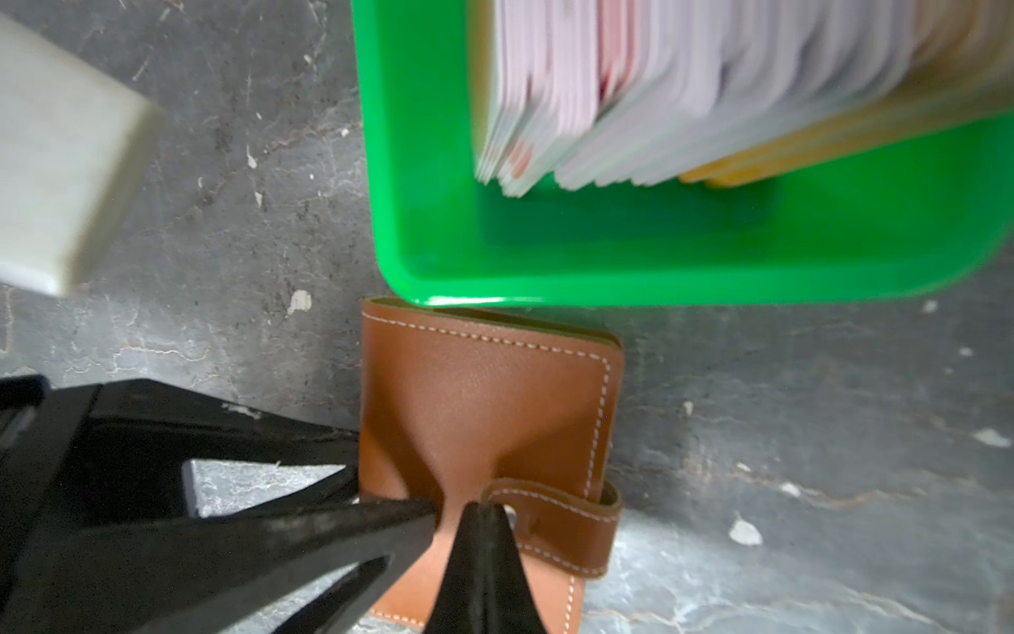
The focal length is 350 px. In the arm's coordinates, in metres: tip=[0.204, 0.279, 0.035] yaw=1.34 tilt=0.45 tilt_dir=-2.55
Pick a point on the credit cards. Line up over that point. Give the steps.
Credit cards: at (658, 93)
Spot straight below the gripper: (507, 465)
Error right in the image ≈ 0.034 m
Error up in the image ≈ 0.085 m
Image right, in the arm's axes = (cos(yaw), sin(yaw)) = (cos(1.34), sin(1.34)) = (0.229, 0.973)
Image up, in the arm's axes = (-sin(yaw), cos(yaw)) = (-0.973, 0.229)
Move = error right × image right + error up × image up = 0.034 × (0.229, 0.973) + 0.085 × (-0.973, 0.229) = (-0.075, 0.053) m
Goal = tip + move = (0.204, 0.279) + (-0.075, 0.053) = (0.129, 0.332) m
Distance to move = √((-0.075)² + 0.053²) = 0.092 m
Lined up already (within 0.02 m)? 0.092 ≥ 0.02, so no
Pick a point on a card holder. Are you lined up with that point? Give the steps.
Card holder: at (489, 395)
Spot straight below the gripper: (507, 465)
Error right in the image ≈ 0.000 m
Error up in the image ≈ 0.030 m
Image right, in the arm's axes = (cos(yaw), sin(yaw)) = (cos(1.34), sin(1.34)) = (0.229, 0.973)
Image up, in the arm's axes = (-sin(yaw), cos(yaw)) = (-0.973, 0.229)
Move = error right × image right + error up × image up = 0.000 × (0.229, 0.973) + 0.030 × (-0.973, 0.229) = (-0.029, 0.007) m
Goal = tip + move = (0.204, 0.279) + (-0.029, 0.007) = (0.175, 0.286) m
Distance to move = √((-0.029)² + 0.007²) = 0.030 m
Lined up (within 0.02 m)? 0.030 ≥ 0.02, so no
